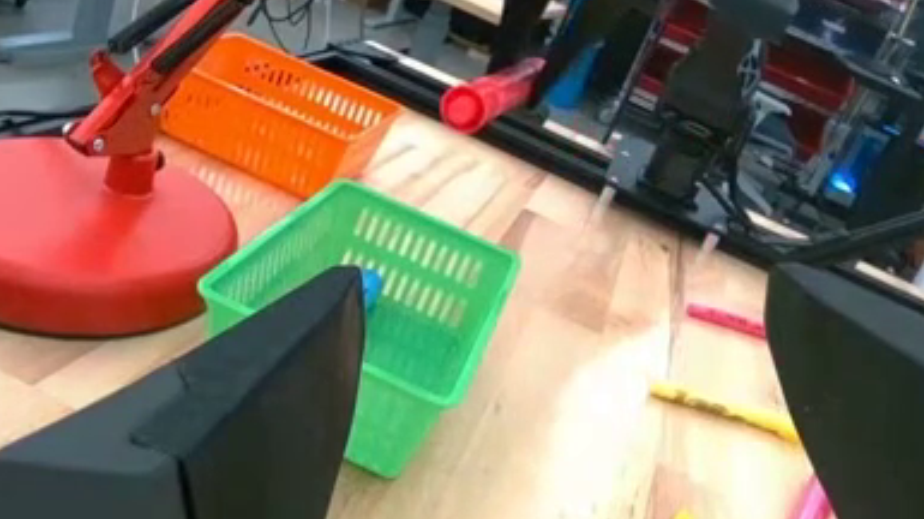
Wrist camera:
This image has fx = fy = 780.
Does moving the pink marker located at (810, 515) to the image centre require decreasing its x-coordinate?
Answer: Yes.
If the gripper's shell got scuffed by the pink marker located at (810, 515), which side, left or right in the camera's view, would the scuff most likely be on?
Answer: Right.
